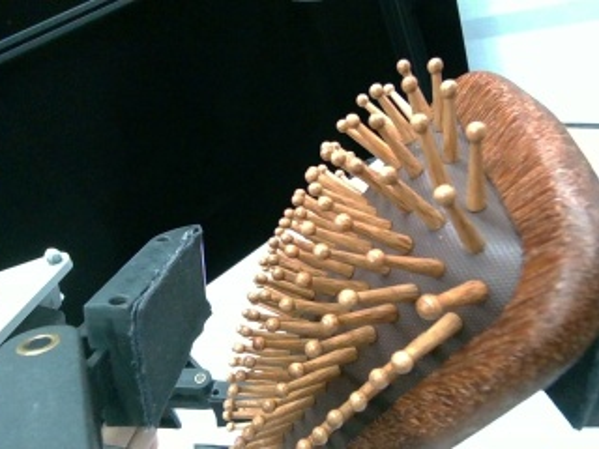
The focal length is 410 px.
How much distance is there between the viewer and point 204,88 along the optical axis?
1.209 metres

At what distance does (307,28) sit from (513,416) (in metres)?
1.342

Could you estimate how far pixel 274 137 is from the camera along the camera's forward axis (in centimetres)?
137.3

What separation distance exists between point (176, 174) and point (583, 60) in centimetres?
130.4

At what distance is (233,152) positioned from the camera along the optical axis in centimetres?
130.7

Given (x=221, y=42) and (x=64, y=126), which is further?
(x=221, y=42)

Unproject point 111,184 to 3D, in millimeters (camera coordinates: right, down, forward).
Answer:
(-522, -112, 1139)

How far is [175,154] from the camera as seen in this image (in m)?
1.210

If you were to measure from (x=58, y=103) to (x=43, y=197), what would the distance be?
245 millimetres

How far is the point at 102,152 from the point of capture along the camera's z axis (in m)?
1.105

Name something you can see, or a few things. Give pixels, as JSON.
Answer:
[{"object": "pins", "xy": [352, 281]}]

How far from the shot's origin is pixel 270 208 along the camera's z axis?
4.702 ft

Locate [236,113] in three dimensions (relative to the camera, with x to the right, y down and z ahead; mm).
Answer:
(-196, -351, 1284)

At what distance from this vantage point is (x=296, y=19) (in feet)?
4.303

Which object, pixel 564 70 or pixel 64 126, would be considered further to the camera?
pixel 564 70

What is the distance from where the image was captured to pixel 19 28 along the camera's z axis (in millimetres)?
949

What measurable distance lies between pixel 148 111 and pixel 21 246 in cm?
49.0

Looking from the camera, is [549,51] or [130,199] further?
[549,51]
